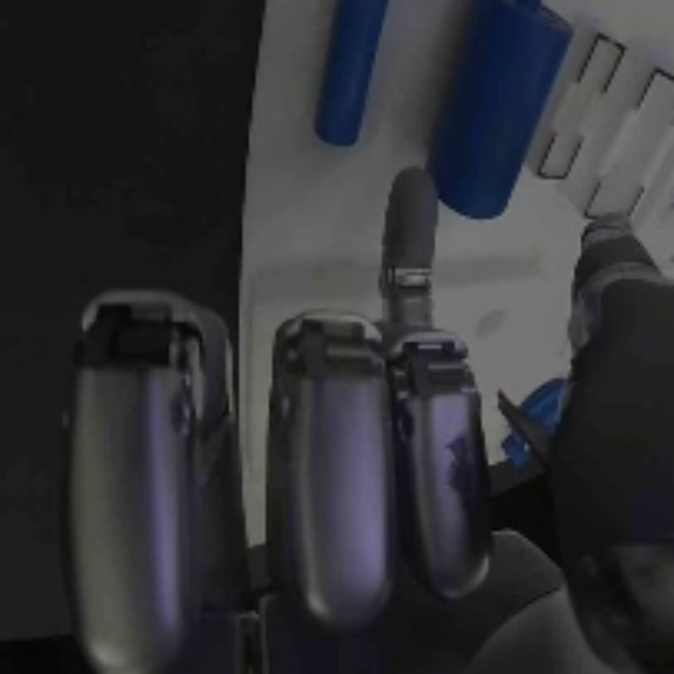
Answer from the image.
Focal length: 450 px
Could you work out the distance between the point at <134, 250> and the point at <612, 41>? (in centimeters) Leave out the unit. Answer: 17.8
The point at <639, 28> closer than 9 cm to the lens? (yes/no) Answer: no
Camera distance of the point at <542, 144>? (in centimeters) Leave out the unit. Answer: 15.3
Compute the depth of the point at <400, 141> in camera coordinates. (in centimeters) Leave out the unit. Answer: 14.3
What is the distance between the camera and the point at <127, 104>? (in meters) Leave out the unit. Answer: 0.118
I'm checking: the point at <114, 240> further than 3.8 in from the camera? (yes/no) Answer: yes
